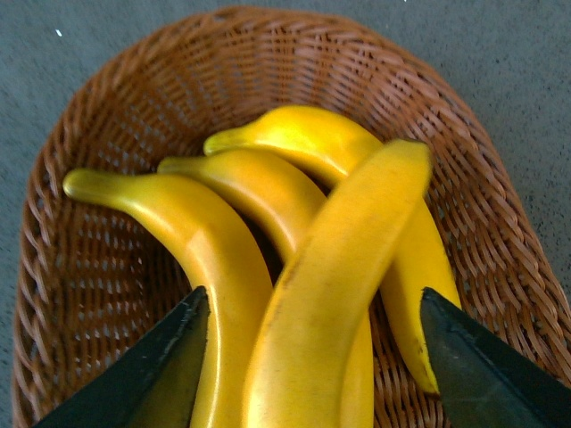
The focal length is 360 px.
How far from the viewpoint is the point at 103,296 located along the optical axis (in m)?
0.179

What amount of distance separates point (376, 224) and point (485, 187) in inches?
3.82

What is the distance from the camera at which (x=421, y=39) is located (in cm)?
29.7

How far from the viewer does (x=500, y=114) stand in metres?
0.277

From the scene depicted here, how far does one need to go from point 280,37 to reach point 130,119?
99 mm

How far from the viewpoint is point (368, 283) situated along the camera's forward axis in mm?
124

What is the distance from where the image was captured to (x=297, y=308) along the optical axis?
0.393ft

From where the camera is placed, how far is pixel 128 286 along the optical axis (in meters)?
0.194

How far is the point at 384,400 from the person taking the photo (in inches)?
7.46

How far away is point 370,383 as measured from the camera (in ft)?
0.454

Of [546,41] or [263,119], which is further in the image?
[546,41]

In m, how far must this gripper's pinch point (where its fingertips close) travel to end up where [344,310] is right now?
0.025

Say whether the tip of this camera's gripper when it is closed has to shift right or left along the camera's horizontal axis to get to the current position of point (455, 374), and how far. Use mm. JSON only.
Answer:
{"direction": "right", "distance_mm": 32}

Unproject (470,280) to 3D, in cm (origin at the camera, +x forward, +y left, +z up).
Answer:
(19.6, -10.3, -3.5)

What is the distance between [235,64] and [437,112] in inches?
4.84

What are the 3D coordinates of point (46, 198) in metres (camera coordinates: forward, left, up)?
(0.163, 0.111, 0.009)

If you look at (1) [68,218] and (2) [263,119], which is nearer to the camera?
(1) [68,218]

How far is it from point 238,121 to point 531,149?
221 mm

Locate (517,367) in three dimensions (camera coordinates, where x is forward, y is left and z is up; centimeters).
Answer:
(6.9, -4.5, -2.9)

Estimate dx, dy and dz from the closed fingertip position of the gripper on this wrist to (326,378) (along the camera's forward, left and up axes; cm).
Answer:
(1.4, -0.6, -2.9)

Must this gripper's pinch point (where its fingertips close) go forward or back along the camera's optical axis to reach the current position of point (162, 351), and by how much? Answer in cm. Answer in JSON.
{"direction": "back", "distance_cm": 2.9}

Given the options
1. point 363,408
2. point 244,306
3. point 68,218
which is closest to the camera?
point 363,408

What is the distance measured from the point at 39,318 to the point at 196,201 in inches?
3.24

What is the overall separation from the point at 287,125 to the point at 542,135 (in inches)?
8.30

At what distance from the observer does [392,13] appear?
0.999ft

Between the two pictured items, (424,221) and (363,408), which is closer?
(363,408)

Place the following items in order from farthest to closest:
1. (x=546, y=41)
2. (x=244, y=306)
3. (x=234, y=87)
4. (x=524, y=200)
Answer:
(x=546, y=41) > (x=524, y=200) > (x=234, y=87) > (x=244, y=306)
